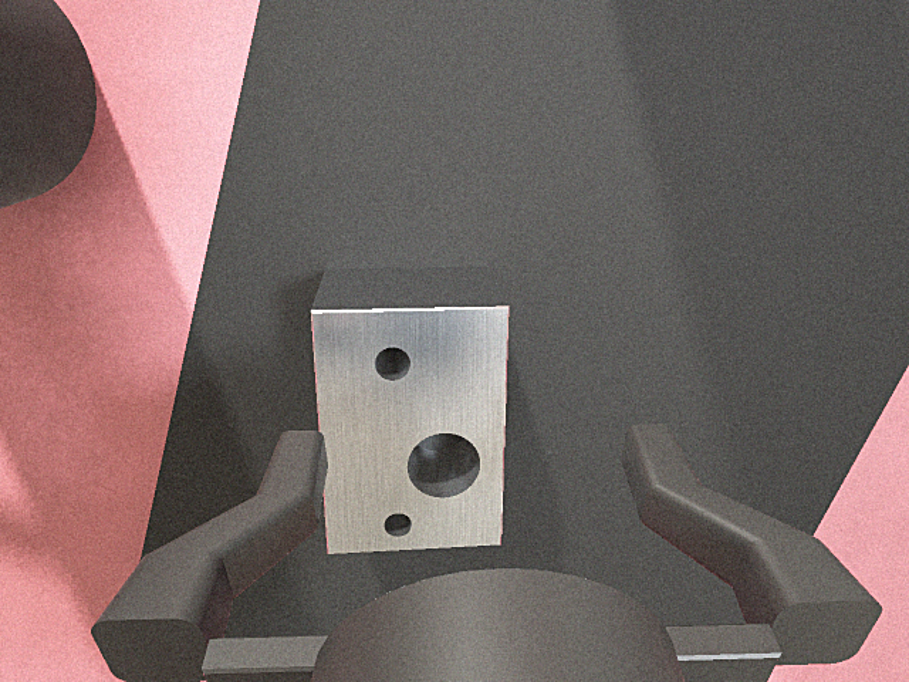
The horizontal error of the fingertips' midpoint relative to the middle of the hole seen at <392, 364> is 2 cm.
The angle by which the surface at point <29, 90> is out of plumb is 0°.
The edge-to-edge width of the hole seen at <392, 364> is 1 cm.
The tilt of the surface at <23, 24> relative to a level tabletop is 89°.
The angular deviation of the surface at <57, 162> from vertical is 1°.
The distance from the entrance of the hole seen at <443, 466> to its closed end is 3 cm.
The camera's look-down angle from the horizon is 70°.
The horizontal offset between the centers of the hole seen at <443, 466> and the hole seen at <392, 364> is 3 cm.
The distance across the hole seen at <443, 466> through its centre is 2 cm.
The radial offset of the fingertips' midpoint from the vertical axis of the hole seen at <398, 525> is 5 cm.
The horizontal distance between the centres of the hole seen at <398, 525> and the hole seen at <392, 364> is 5 cm.
